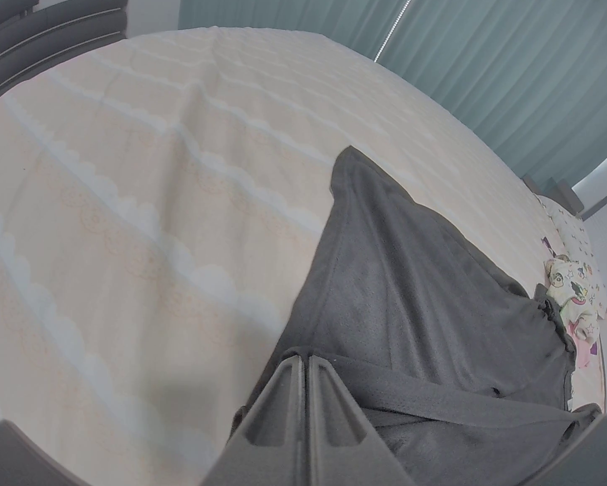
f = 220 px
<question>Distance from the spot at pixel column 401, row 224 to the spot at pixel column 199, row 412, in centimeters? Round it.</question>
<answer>I'd say 19 cm.</answer>
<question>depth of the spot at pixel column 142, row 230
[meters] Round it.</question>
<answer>Maybe 0.11 m.</answer>
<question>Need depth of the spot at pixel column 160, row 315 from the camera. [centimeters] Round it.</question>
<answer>It's about 9 cm away.</answer>
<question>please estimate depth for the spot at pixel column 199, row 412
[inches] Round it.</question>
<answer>Depth: 3 in.</answer>
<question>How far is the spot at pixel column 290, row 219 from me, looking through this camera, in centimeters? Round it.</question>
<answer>16 cm from the camera.</answer>
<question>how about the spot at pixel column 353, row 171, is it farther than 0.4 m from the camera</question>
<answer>No</answer>
